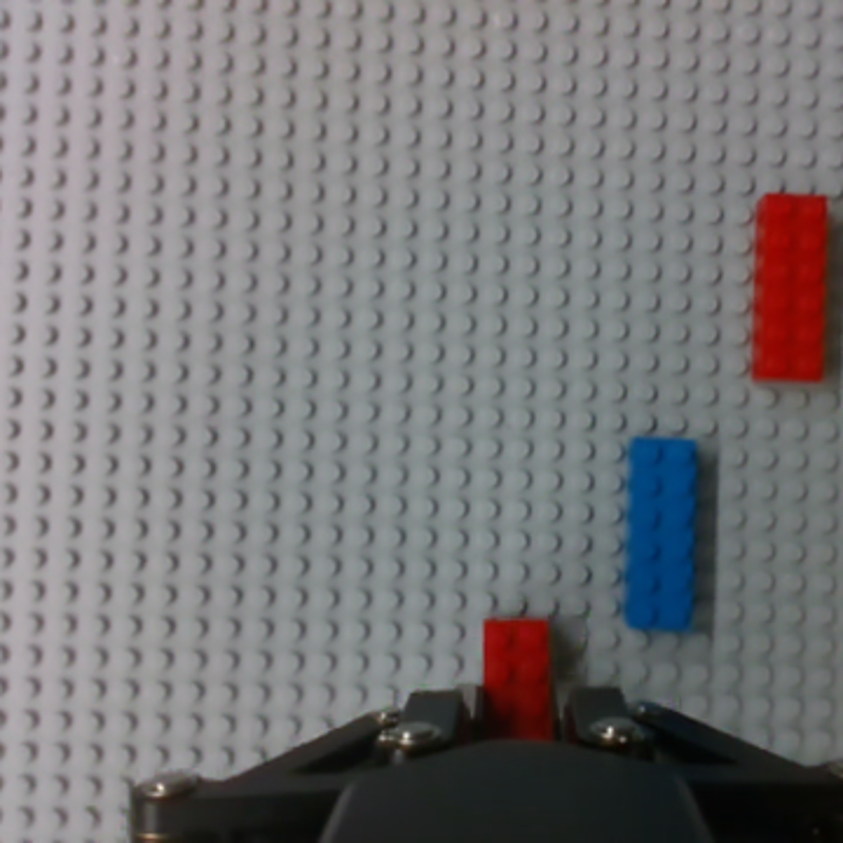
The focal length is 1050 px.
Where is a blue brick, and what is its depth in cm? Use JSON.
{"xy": [663, 532], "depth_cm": 26.1}
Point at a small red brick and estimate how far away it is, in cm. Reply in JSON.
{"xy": [518, 675], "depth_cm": 24.6}
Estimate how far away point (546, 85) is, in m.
0.273
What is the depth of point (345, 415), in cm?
26.6
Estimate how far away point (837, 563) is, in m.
0.272
